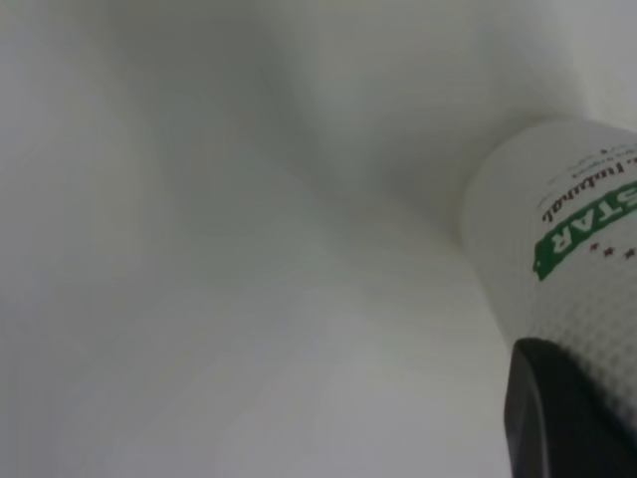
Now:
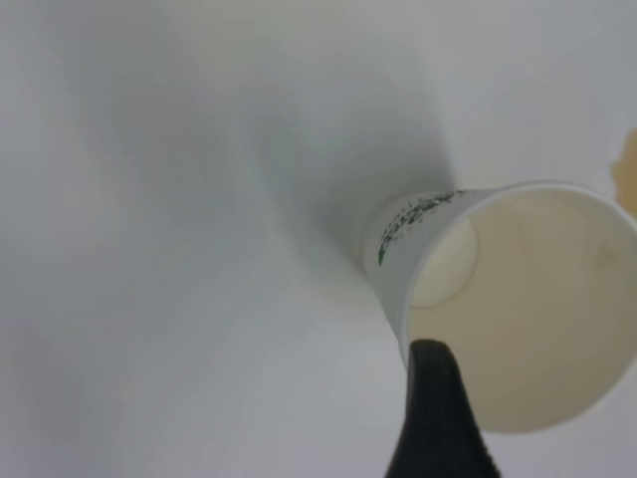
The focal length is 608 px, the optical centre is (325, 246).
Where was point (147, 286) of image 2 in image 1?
[109, 253]
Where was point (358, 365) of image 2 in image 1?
[400, 368]
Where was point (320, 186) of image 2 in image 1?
[367, 118]
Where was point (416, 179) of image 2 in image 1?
[505, 114]
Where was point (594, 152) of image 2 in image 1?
out of view
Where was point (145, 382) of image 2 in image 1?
[107, 385]
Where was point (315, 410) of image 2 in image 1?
[338, 424]
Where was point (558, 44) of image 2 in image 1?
out of view
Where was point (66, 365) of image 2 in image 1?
out of view
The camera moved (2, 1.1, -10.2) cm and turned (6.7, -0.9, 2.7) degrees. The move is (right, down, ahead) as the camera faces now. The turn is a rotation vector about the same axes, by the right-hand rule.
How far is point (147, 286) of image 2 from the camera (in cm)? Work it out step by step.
Match in image 1: (109, 253)
Lens distortion: small
With the camera's turn undone = (109, 253) rotated by (-6.7, 0.9, -2.7) degrees = (120, 334)
Disparity in y = 334 − 286 = 48 px
Pixels from centre = 334 − 246 = 88 px
Depth = (focal length × move down − pixels from centre × move ahead) / disparity = (608 × 1.1 − 88 × (-10.2)) / 48 = (668.8 − (-897.6)) / 48 = 1566.4 / 48 = 32.6 cm
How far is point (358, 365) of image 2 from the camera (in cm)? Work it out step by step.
Match in image 1: (400, 368)
Lens distortion: small
With the camera's turn undone = (400, 368) rotated by (-6.7, 0.9, -2.7) degrees = (420, 440)
Disparity in y = 440 − 365 = 75 px
Pixels from centre = 440 − 246 = 194 px
Depth = (focal length × move down − pixels from centre × move ahead) / disparity = (608 × 1.1 − 194 × (-10.2)) / 75 = (668.8 − (-1978.8)) / 75 = 2647.6 / 75 = 35.3 cm
